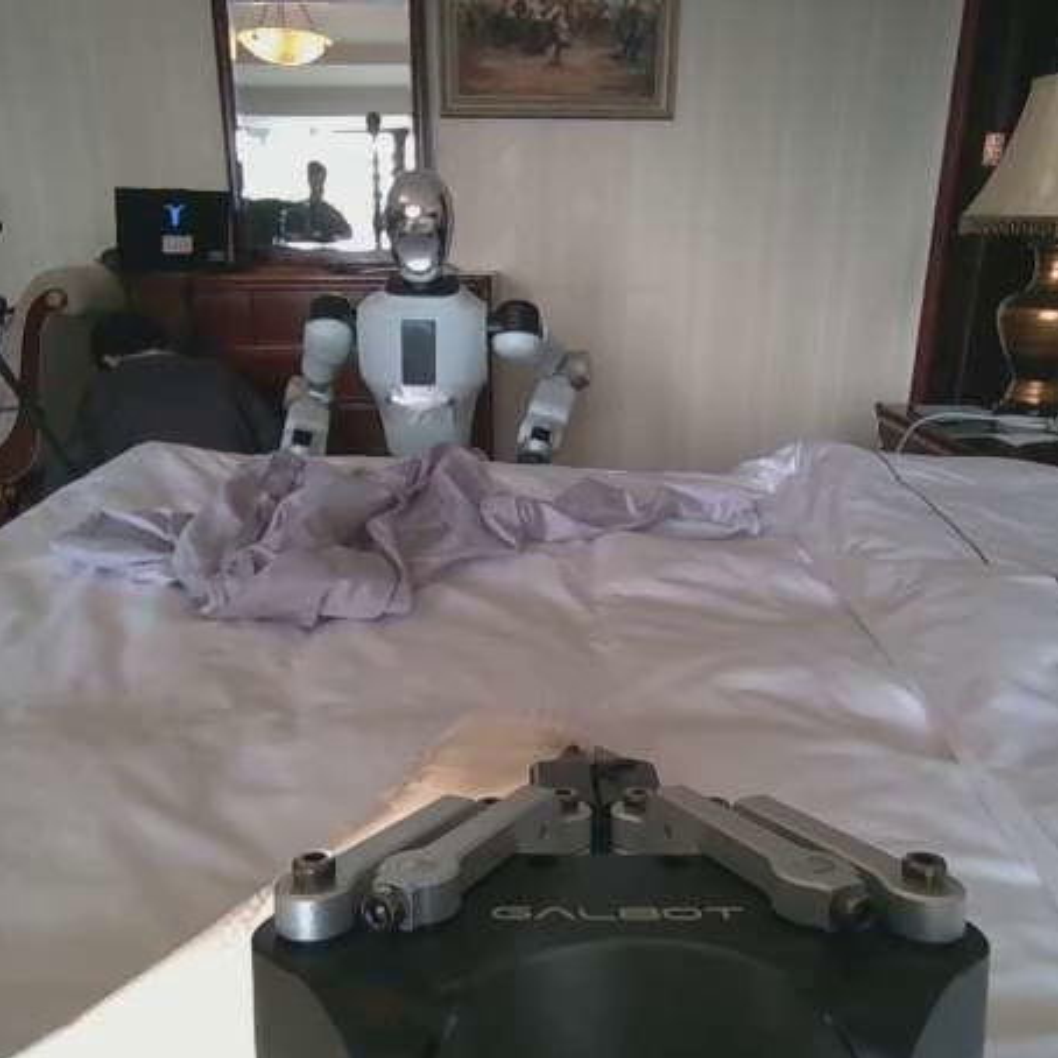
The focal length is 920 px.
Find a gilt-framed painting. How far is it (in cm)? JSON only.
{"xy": [513, 57], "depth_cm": 308.1}
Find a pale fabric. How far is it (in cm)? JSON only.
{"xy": [64, 770], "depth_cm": 62.1}
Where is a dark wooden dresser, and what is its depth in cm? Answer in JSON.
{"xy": [238, 315], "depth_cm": 289.9}
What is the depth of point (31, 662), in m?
0.799
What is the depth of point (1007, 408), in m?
2.144
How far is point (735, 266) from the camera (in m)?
3.322
